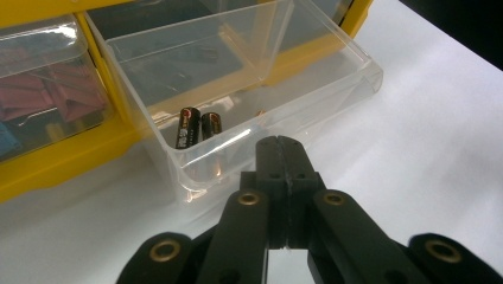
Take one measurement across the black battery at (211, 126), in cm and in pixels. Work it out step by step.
True size ≈ 1.4 cm
Edges: (202, 126), (221, 126)
Size in the image = 221 - 202 = 19 px
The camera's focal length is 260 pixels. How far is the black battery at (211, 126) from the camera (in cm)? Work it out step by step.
Depth = focal length × true size / size in the image = 260 × 1.4 / 19 = 19.2 cm
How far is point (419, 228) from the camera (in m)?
0.207
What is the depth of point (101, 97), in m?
0.160
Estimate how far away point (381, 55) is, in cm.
31.8
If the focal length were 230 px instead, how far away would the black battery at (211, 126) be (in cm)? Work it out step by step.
Depth = focal length × true size / size in the image = 230 × 1.4 / 19 = 16.9 cm
